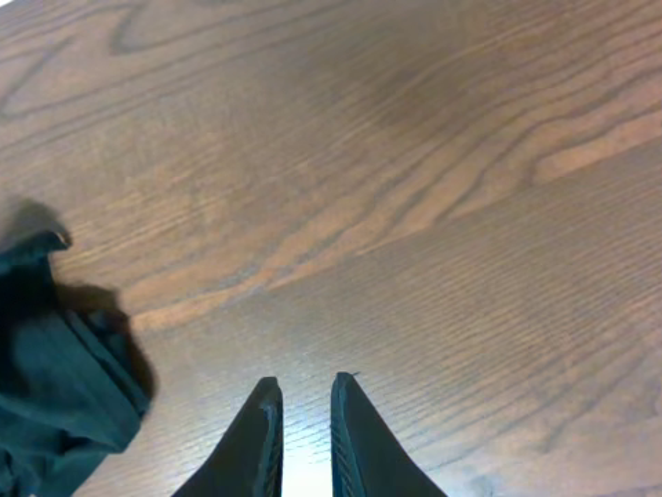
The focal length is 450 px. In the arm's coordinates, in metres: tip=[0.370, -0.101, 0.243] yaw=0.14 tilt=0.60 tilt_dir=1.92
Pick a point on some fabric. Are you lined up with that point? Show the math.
Fabric: at (6, 395)
Spot straight below the gripper: (352, 343)
Gap right in the picture ≈ -0.244 m
Gap up in the picture ≈ -0.037 m
Picture right, in the arm's axes = (cos(yaw), sin(yaw)) = (cos(0.14), sin(0.14)) = (0.990, 0.140)
Picture up, in the arm's axes = (-sin(yaw), cos(yaw)) = (-0.140, 0.990)
Move = gap right × picture right + gap up × picture up = -0.244 × (0.990, 0.140) + (-0.037) × (-0.140, 0.990) = (-0.236, -0.071) m
Target = tip + move = (0.370, -0.101) + (-0.236, -0.071) = (0.134, -0.172) m
Length of the move = √((-0.236)² + (-0.071)²) = 0.246 m
Lined up (within 0.02 m)? 0.246 ≥ 0.02, so no
